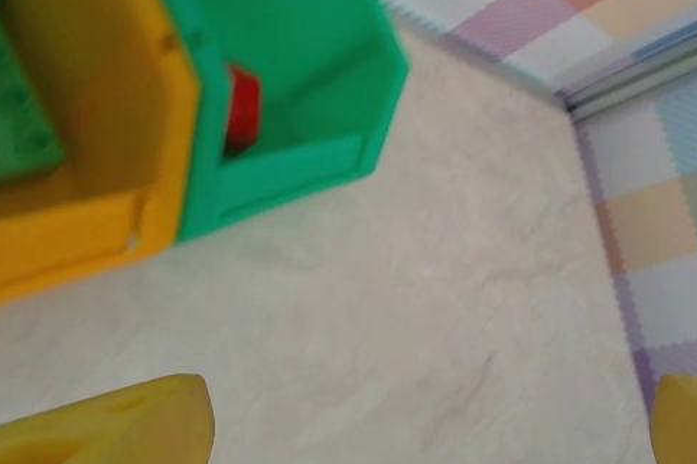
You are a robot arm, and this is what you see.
my fingertips and the adjoining yellow bin at (103, 134), less than 10 inches apart?
Yes

Can you confirm the jaws are lined up with the green lego at (3, 91) to within 2 inches?
No

The green bin at (321, 33): nearer than 4.1 inches to the end effector's fingertips?
No

